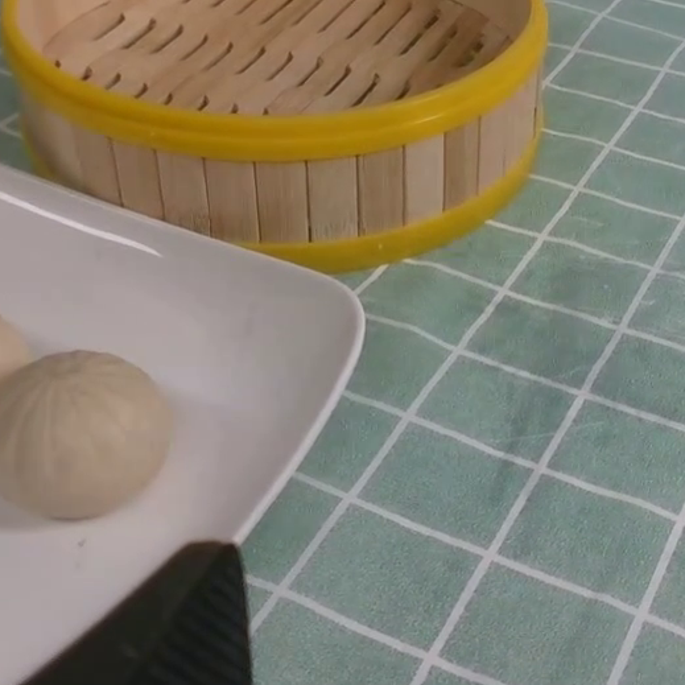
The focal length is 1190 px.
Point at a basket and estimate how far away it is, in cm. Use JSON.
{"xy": [279, 40], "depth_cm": 55.5}
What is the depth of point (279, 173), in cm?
43.2
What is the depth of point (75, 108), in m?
0.437
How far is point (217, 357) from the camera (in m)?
0.412
